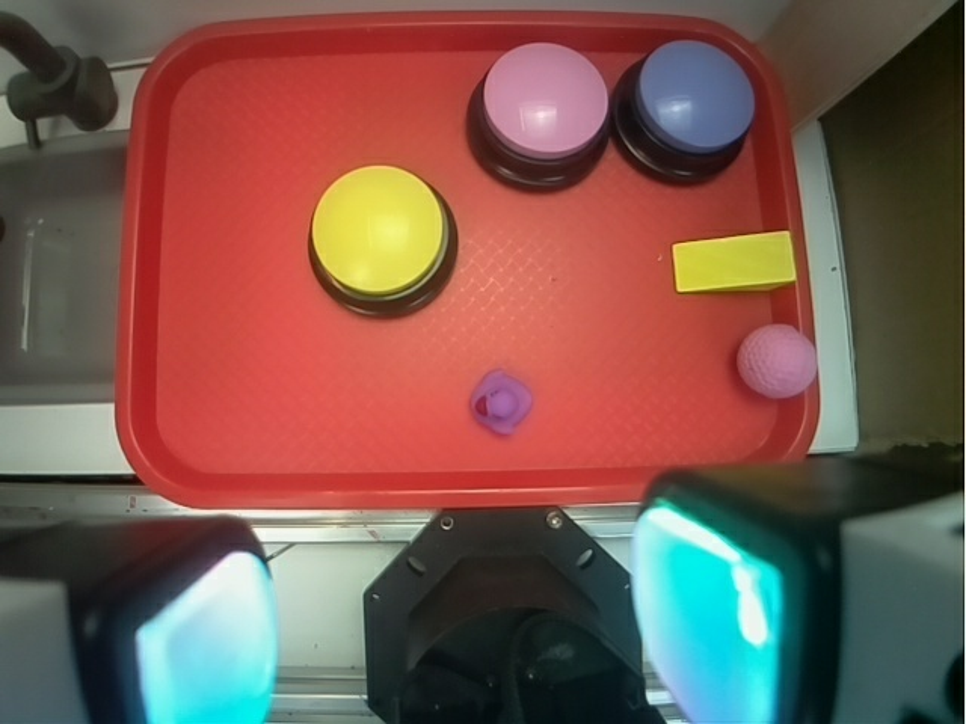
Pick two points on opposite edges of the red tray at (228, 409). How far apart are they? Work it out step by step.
True size ≈ 40.5 cm
Edges: (122, 263), (806, 256)
Apparent size = √((806 - 122)² + (263 - 256)²) = 684 px
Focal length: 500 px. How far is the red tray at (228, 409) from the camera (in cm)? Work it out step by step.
Distance from the camera = focal length · true size / apparent size = 500 · 40.5 / 684 = 29.6 cm
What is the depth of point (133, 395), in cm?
27.7
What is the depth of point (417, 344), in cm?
29.2
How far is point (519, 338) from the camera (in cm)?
29.3
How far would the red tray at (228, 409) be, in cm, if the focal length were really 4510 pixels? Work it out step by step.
Distance from the camera = focal length · true size / apparent size = 4510 · 40.5 / 684 = 267.0 cm
